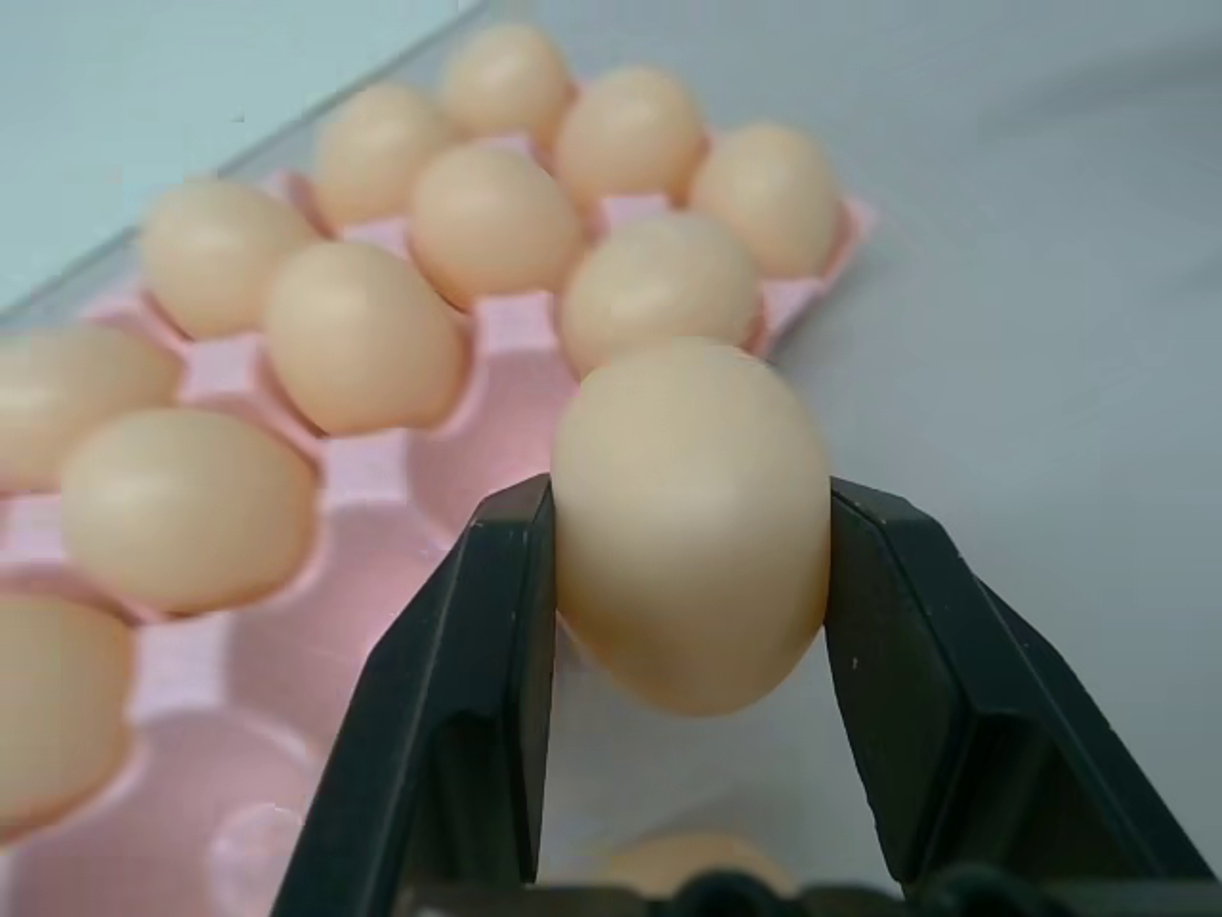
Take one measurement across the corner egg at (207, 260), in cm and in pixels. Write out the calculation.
Real size ≈ 3.5 cm
Opposite edges: (170, 316), (256, 190)
Apparent size = sqrt((256 - 170)^2 + (316 - 190)^2) = 153 px
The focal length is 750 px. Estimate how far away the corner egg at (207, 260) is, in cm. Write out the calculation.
Depth = focal length * real size / apparent size = 750 * 3.5 / 153 = 17.2 cm
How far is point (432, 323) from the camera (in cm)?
15.3
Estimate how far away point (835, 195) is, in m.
0.18
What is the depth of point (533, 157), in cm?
19.5
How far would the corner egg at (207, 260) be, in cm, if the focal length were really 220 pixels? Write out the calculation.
Depth = focal length * real size / apparent size = 220 * 3.5 / 153 = 5.0 cm
